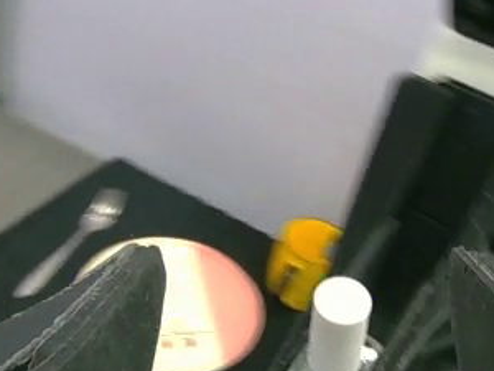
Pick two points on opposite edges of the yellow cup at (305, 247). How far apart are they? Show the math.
Physical size ≈ 10.9 cm
Endpoints: (280, 299), (320, 219)
Size in the image = √((320 - 280)² + (299 - 219)²) = 89 px
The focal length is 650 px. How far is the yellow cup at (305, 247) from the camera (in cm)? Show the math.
Depth = focal length · physical size / size in the image = 650 · 10.9 / 89 = 79.6 cm
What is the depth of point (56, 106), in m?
0.980
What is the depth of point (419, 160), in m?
0.228
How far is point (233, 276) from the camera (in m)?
0.798
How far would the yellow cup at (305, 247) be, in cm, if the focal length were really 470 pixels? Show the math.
Depth = focal length · physical size / size in the image = 470 · 10.9 / 89 = 57.6 cm
